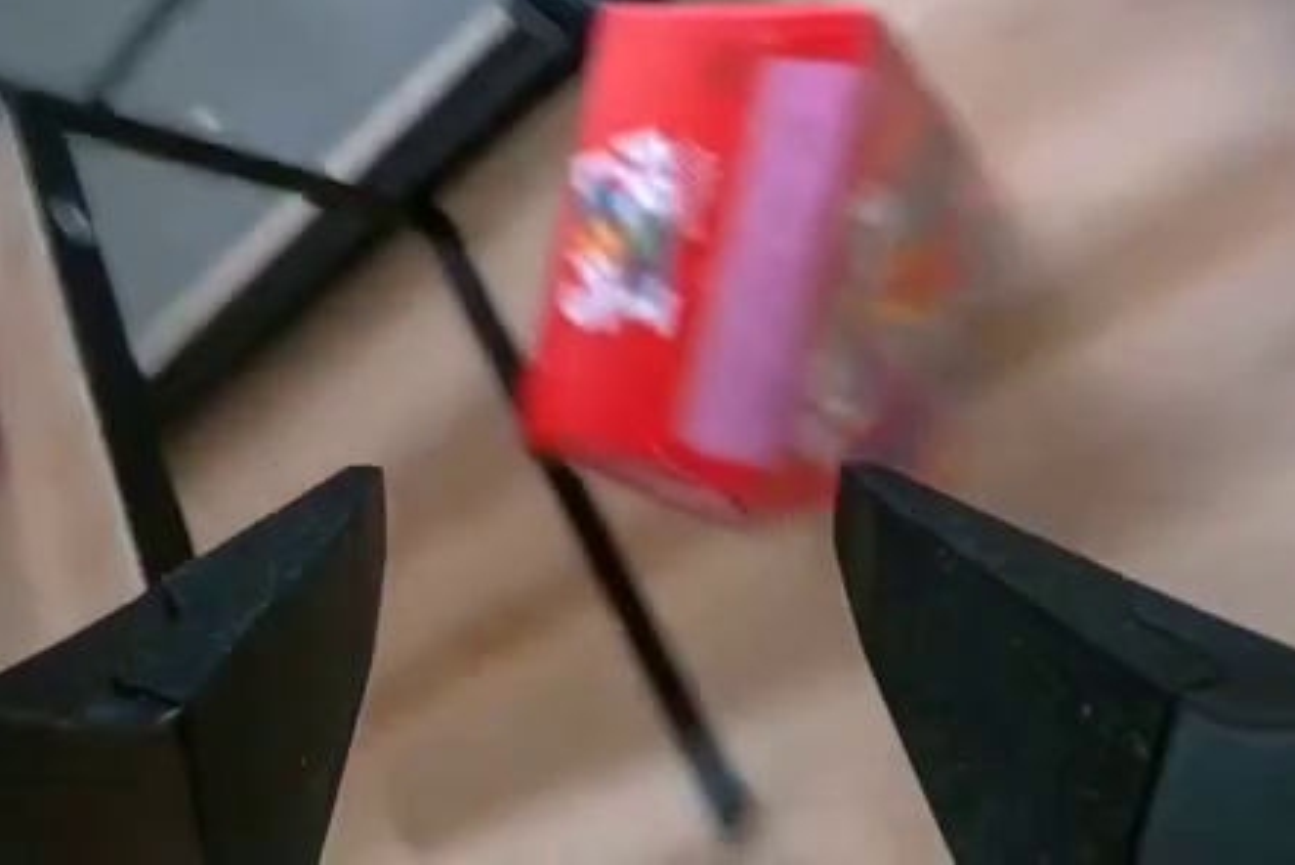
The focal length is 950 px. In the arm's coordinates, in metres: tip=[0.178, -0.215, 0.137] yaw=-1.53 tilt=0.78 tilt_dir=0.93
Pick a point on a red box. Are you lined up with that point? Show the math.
Red box: pixel (763, 280)
Where the gripper would land if lowered straight down: (742, 488)
Offset right in the picture ≈ 0.003 m
Offset up in the picture ≈ 0.030 m
Picture right, in the arm's axes = (cos(yaw), sin(yaw)) = (cos(-1.53), sin(-1.53)) = (0.041, -0.999)
Picture up, in the arm's axes = (-sin(yaw), cos(yaw)) = (0.999, 0.041)
Move = offset right * picture right + offset up * picture up = 0.003 * (0.041, -0.999) + 0.030 * (0.999, 0.041) = (0.030, -0.002) m
New position = tip + move = (0.178, -0.215) + (0.030, -0.002) = (0.208, -0.217) m
Length of the move = sqrt(0.030^2 + (-0.002)^2) = 0.030 m
Lined up (within 0.02 m)? 0.030 >= 0.02, so no
